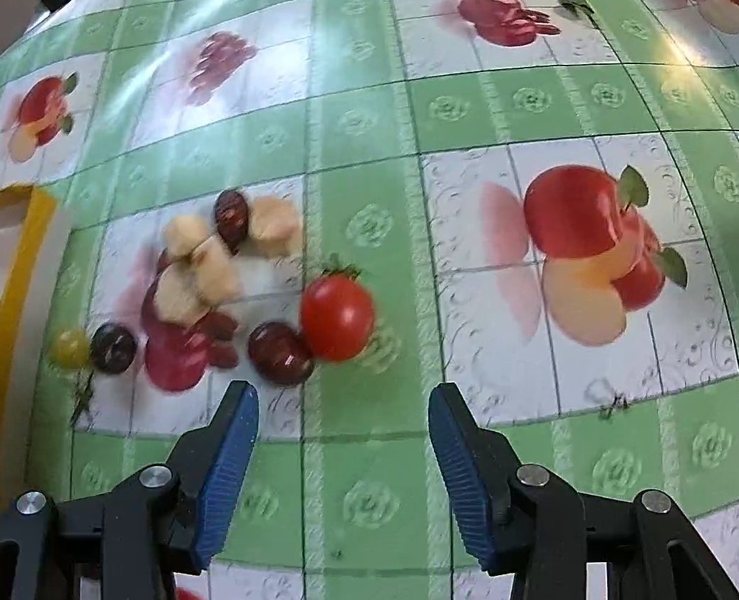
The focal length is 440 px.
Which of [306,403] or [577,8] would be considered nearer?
[306,403]

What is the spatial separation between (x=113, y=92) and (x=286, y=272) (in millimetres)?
262

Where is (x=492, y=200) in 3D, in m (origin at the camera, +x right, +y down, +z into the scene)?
(0.059, -0.047, 0.201)

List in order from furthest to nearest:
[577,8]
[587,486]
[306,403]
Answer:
[577,8] → [306,403] → [587,486]

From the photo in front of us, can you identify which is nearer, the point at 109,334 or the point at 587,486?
the point at 587,486

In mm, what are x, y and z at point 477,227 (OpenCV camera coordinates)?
(50, -33, 198)

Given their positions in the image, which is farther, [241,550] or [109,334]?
[109,334]

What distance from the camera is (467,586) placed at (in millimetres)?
146

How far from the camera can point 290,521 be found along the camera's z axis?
168 mm

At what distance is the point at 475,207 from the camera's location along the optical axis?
0.20m

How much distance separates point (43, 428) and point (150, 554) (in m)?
0.23

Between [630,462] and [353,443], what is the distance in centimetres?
11.8

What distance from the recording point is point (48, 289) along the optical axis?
9.08 inches

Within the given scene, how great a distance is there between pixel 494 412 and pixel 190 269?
0.502 feet

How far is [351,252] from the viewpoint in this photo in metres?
0.21

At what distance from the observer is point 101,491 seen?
0.610 ft

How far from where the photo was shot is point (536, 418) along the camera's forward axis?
0.17m

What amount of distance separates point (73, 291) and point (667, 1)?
0.49 m

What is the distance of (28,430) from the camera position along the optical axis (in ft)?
0.67

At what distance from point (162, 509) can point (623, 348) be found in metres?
0.18

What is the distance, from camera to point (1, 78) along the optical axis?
11.93 inches

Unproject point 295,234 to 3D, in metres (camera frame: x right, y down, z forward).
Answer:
(-0.035, -0.030, 0.202)

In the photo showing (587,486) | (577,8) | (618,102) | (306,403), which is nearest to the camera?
(587,486)
